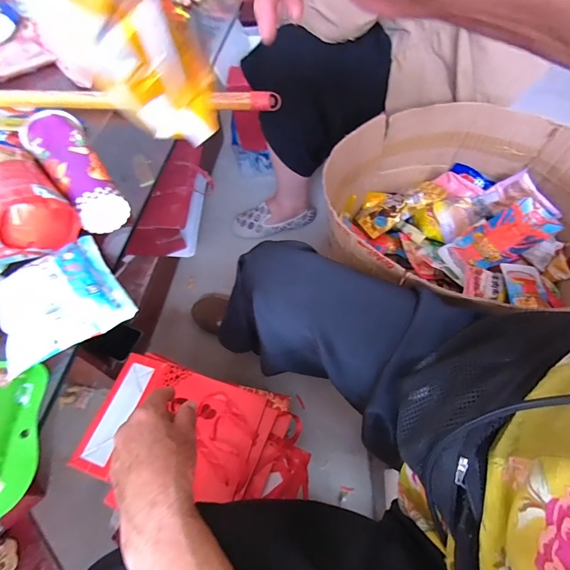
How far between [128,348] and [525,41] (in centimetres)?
76.2

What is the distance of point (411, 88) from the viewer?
2.239ft

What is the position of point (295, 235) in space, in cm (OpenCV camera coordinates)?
(3.2, -15.1, 105.4)

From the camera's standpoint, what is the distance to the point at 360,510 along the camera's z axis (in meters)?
0.681

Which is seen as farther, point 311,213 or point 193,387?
point 311,213

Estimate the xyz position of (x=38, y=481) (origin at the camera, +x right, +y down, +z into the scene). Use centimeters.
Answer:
(-49.7, 39.7, 70.1)

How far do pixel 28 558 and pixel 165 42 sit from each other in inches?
34.86

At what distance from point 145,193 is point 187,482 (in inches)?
27.82

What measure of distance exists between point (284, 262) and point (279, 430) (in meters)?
0.309

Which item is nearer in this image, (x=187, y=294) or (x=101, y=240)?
(x=101, y=240)

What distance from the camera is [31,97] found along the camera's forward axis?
0.569 meters

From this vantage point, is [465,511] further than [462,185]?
No

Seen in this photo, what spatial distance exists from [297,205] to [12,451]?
2.740 feet

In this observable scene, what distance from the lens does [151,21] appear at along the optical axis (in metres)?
0.219

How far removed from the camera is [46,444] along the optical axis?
74.7 centimetres

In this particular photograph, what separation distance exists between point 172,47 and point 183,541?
0.332 metres

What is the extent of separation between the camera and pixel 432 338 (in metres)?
0.373

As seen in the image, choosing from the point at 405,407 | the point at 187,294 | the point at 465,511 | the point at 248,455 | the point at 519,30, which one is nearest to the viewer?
the point at 519,30

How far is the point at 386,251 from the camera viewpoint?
2.463 ft

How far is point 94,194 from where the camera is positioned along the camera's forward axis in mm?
393

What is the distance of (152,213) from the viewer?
0.777 meters

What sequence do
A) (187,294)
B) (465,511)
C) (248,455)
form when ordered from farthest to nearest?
(187,294), (248,455), (465,511)

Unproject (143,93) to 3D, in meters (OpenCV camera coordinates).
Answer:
(-0.107, -0.144, 0.262)
